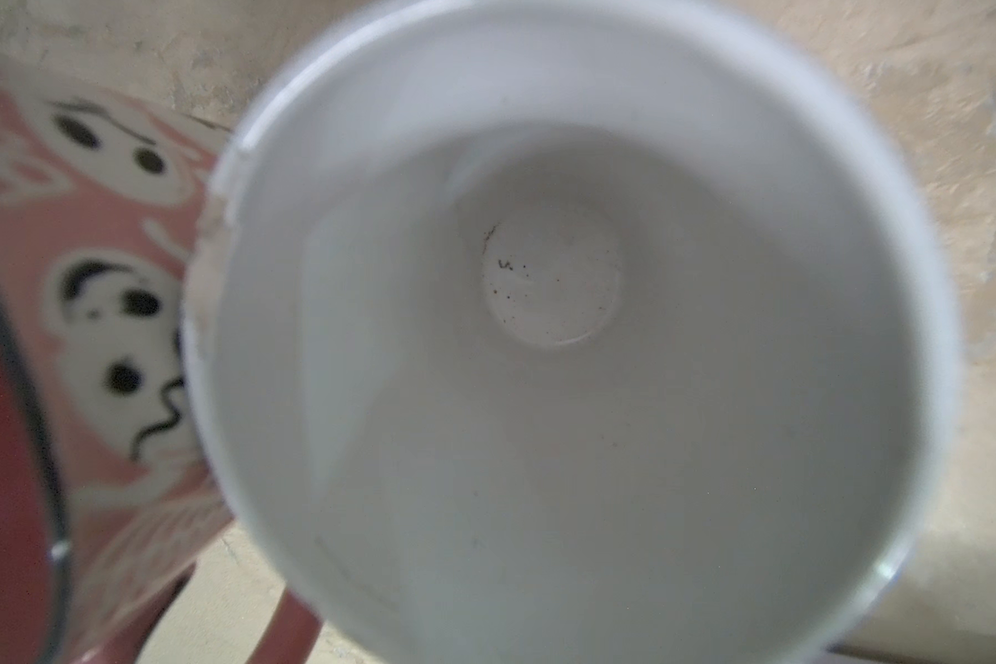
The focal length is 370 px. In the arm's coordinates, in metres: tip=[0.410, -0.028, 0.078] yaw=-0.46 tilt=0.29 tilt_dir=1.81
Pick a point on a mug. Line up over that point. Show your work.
Mug: at (77, 306)
Going straight down, the gripper lands at: (528, 412)
Gap right in the image ≈ -0.036 m
Gap up in the image ≈ 0.065 m
Image right, in the arm's axes = (cos(yaw), sin(yaw)) = (cos(-0.46), sin(-0.46)) = (0.896, -0.444)
Image up, in the arm's axes = (-sin(yaw), cos(yaw)) = (0.444, 0.896)
Move = gap right · image right + gap up · image up = -0.036 · (0.896, -0.444) + 0.065 · (0.444, 0.896) = (-0.003, 0.074) m
Target = tip + move = (0.410, -0.028) + (-0.003, 0.074) = (0.407, 0.046) m
Length of the move = √((-0.003)² + 0.074²) = 0.074 m
Lined up to begin with (within 0.02 m)? 0.074 ≥ 0.02, so no
